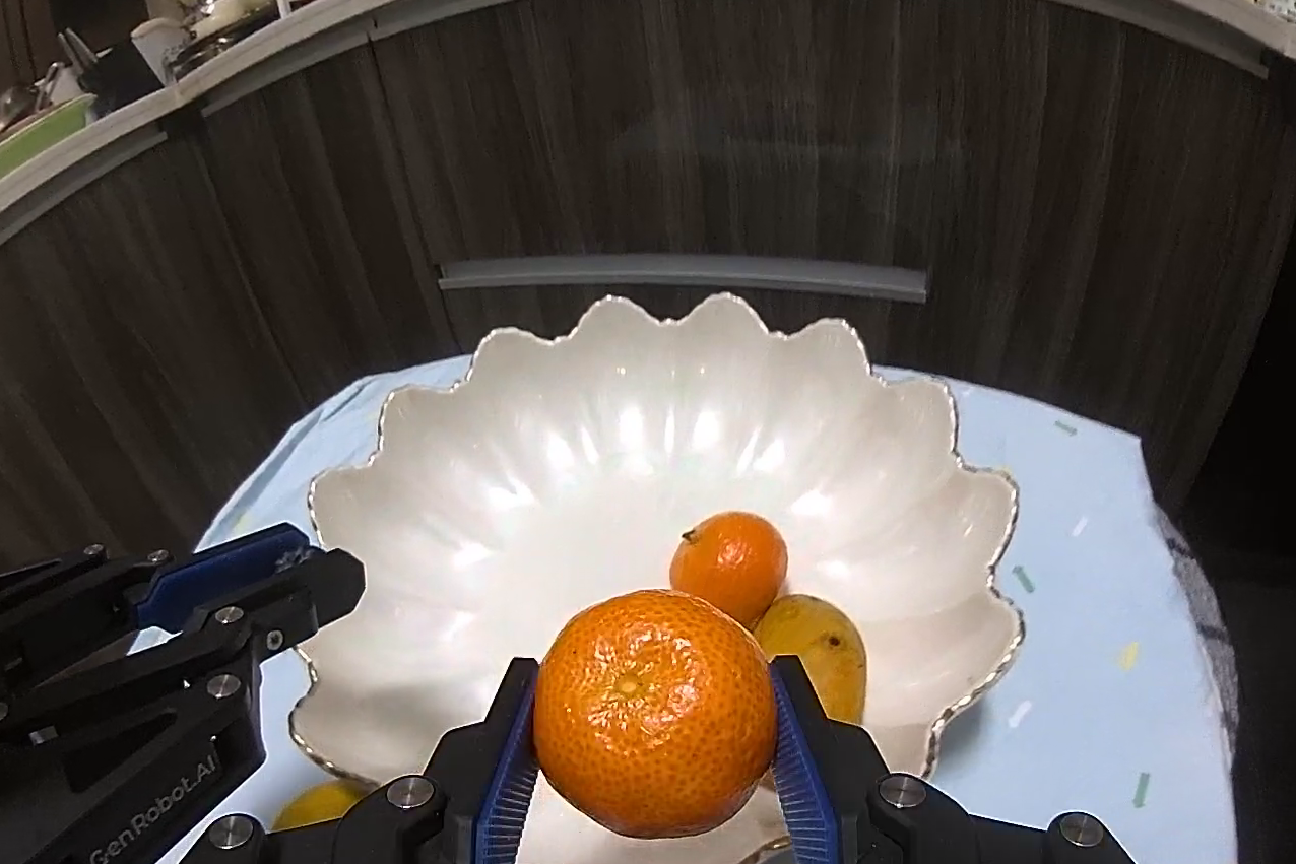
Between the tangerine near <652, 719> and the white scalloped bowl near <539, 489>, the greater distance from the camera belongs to the white scalloped bowl.
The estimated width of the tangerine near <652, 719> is 1.6 inches.
